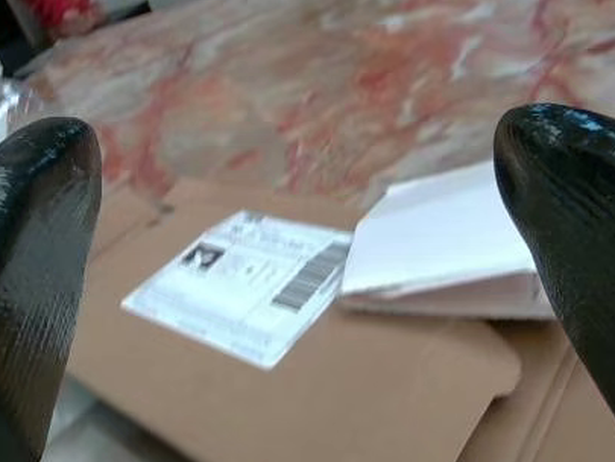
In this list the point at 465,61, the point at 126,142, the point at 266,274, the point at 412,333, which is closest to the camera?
the point at 412,333

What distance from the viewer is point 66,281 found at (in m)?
0.08

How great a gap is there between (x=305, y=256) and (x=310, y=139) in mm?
153

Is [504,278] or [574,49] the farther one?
[574,49]

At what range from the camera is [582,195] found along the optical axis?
0.260 ft

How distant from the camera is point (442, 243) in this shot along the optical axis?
0.25m

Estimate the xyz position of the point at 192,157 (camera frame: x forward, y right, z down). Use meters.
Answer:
(0.469, -0.090, -0.057)

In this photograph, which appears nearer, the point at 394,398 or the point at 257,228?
the point at 394,398

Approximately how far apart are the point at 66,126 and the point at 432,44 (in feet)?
1.52

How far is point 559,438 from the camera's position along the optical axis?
20.1 cm

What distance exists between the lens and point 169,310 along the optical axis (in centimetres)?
28.7

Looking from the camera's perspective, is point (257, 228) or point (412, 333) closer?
point (412, 333)

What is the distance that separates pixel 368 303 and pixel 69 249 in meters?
0.18

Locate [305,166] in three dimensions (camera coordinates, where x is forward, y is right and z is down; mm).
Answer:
(399, -2, -42)

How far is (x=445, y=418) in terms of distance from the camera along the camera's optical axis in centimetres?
20.5

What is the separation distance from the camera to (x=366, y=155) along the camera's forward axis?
388 mm

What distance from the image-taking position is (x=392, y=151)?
1.254 feet

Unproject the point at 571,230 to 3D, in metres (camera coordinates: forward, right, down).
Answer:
(0.083, 0.034, 0.000)

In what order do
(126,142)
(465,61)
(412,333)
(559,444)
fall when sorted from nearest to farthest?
(559,444) < (412,333) < (465,61) < (126,142)

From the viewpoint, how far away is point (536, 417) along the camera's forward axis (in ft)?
0.69

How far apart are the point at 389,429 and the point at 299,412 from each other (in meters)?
0.03

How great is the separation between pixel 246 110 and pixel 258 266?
24.8 centimetres

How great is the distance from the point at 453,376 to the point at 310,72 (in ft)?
1.24
